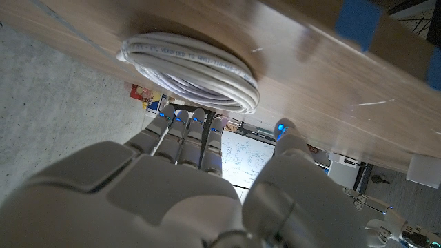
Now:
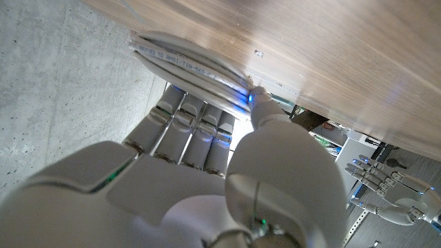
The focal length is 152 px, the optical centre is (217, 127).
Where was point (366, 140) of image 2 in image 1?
[344, 160]
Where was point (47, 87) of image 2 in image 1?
[45, 141]
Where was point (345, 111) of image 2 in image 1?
[317, 139]
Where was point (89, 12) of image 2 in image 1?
[90, 71]
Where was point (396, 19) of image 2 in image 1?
[312, 97]
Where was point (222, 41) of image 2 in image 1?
hidden
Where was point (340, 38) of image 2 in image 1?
[288, 101]
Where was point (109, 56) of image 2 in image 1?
[103, 104]
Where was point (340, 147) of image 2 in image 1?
[327, 169]
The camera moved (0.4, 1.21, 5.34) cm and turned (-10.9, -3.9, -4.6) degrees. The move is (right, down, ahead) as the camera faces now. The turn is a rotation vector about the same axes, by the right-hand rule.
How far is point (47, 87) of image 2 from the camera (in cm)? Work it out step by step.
In image 1: (45, 141)
Lens distortion: small
With the camera's turn undone = (45, 141) rotated by (10.9, 3.9, 4.6) degrees = (66, 99)
Disparity in x = 66 − 47 = 19 px
Pixels from centre = 66 − 217 = -151 px
Depth = (focal length × move right − pixels from centre × move ahead) / disparity = (152 × 0.4 − (-151) × 5.34) / 19 = (60.8 − (-806.34)) / 19 = 867.14 / 19 = 45.6 cm
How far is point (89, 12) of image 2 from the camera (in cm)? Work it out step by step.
In image 1: (90, 71)
Lens distortion: small, but non-square pixels can throw off triangulation
Depth ≈ 53.1 cm
